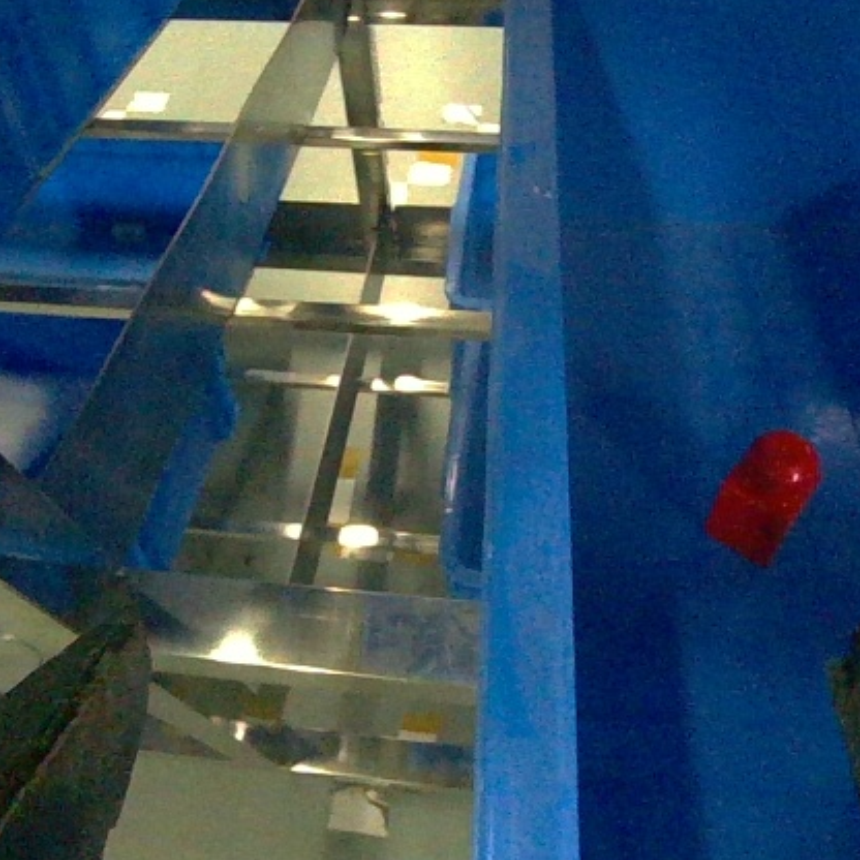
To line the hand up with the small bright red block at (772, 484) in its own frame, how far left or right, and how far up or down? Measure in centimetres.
Right by 12.8cm / down by 10.5cm.
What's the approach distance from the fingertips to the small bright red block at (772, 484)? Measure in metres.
Roughly 0.203m.
